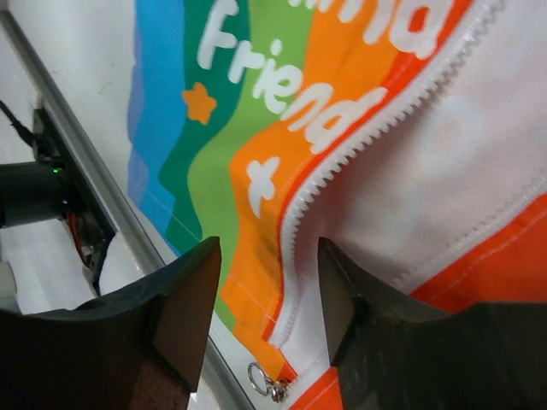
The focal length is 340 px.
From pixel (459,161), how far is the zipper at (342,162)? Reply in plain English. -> The estimated distance from the zipper at (342,162) to pixel (459,161) is 39 millimeters.
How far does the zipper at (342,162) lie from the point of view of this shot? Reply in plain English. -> The distance between the lens and the zipper at (342,162) is 119 millimeters.
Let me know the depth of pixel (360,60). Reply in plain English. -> Along the camera's viewing axis, pixel (360,60) is 124 millimeters out.
